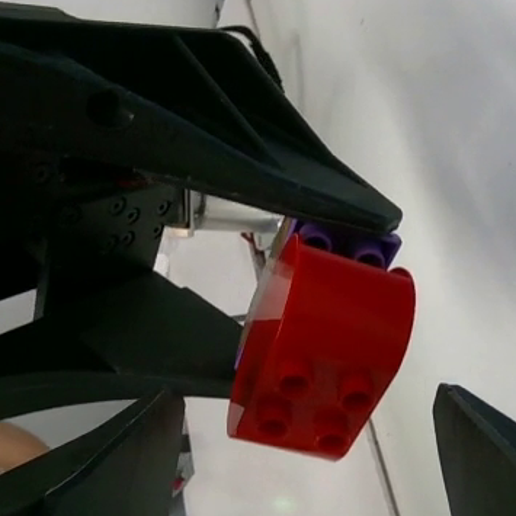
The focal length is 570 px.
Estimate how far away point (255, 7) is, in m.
0.618
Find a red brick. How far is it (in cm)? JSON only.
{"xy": [323, 352], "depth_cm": 13.6}
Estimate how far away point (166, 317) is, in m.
0.201
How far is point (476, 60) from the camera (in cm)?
31.2
